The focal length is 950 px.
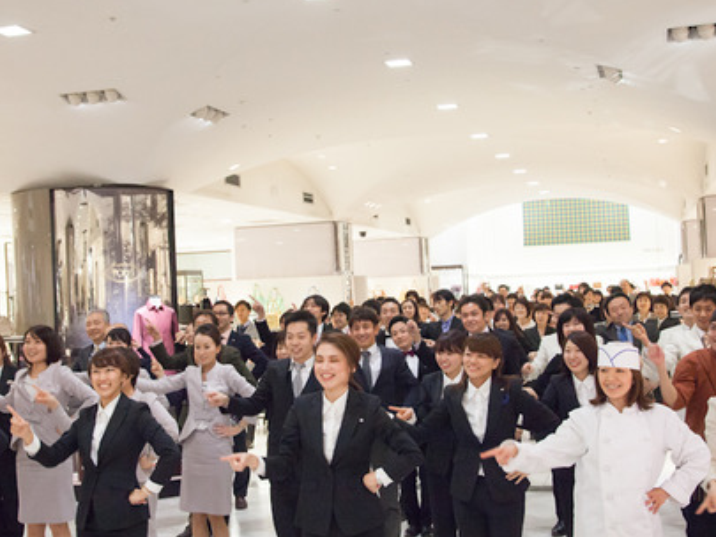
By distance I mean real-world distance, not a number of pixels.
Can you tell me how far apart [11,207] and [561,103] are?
991 cm

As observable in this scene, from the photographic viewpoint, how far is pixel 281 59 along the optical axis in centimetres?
1125

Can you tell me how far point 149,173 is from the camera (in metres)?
15.8

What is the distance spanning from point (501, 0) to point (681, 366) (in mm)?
5393

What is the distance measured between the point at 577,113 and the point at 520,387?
11563 mm

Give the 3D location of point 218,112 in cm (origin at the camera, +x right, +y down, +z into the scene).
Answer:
(-199, -222, 1350)

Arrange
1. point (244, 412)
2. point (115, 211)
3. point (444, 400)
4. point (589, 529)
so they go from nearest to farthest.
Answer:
point (589, 529) → point (444, 400) → point (244, 412) → point (115, 211)

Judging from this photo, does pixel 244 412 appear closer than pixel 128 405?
No

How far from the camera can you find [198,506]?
240 inches

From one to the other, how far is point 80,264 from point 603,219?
32.9m

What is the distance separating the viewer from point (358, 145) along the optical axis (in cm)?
2319

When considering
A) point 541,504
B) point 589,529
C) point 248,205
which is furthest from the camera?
point 248,205

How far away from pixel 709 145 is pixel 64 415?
65.8ft

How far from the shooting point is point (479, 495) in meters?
4.51

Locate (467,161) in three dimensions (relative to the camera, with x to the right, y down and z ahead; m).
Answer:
(2.86, -2.79, 25.04)

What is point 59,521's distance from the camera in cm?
582

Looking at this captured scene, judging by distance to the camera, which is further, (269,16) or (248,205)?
(248,205)

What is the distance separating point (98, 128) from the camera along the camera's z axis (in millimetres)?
13296

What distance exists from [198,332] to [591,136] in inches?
727

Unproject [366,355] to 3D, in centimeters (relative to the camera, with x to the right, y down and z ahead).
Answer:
(6, 57, 627)

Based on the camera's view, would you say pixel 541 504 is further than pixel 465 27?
No

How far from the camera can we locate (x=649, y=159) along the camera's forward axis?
25025 millimetres

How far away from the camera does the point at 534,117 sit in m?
16.0
